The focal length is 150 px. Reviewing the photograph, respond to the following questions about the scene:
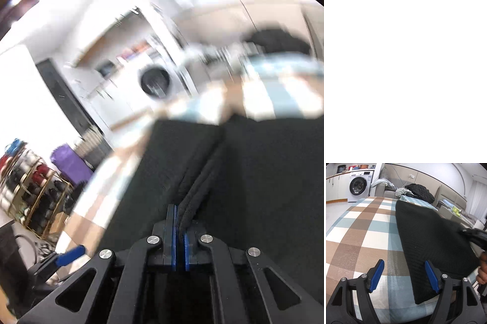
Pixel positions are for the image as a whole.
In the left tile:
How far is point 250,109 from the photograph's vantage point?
305 millimetres

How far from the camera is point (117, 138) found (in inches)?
107.44

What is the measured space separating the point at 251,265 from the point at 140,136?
49.6cm

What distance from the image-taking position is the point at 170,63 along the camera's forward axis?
5.896 feet

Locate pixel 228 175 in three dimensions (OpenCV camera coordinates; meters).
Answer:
(0.081, 0.017, 0.177)

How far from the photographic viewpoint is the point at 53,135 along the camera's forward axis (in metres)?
1.719

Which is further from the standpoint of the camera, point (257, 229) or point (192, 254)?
point (257, 229)

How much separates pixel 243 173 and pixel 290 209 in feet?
0.250

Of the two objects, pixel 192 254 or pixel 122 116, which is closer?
pixel 192 254

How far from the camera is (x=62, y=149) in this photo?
4.955ft

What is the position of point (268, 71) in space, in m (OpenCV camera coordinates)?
(0.725, -0.663, 0.740)

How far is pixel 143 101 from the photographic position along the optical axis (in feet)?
8.174

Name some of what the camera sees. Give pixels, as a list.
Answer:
- soft ridge (195,180)

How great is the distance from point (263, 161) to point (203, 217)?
0.343 ft

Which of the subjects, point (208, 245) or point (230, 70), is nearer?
point (208, 245)

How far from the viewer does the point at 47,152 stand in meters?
1.625

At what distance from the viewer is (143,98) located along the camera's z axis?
243.9 cm

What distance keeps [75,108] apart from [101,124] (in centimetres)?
75.0
